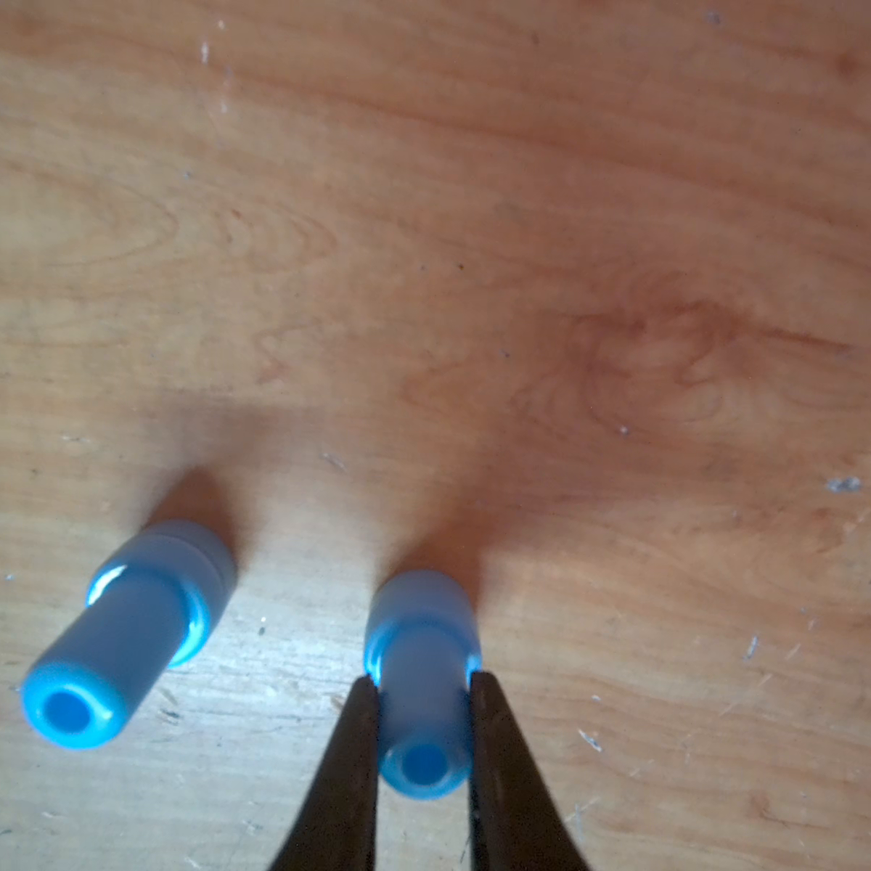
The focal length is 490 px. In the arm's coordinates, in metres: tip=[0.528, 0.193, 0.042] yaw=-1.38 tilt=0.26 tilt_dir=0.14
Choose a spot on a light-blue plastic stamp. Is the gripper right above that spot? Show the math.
Light-blue plastic stamp: pixel (422, 625)
Going straight down, the gripper lands at: (430, 703)
Error right in the picture: about -0.001 m
Error up in the picture: about 0.011 m
Picture right, in the arm's axes = (cos(yaw), sin(yaw)) = (cos(-1.38), sin(-1.38)) = (0.190, -0.982)
Picture up, in the arm's axes = (-sin(yaw), cos(yaw)) = (0.982, 0.190)
Move = error right * picture right + error up * picture up = -0.001 * (0.190, -0.982) + 0.011 * (0.982, 0.190) = (0.011, 0.003) m
Target = tip + move = (0.528, 0.193) + (0.011, 0.003) = (0.539, 0.196) m
Distance to move = sqrt(0.011^2 + 0.003^2) = 0.011 m
Lined up (within 0.02 m)? 0.011 < 0.02, so yes
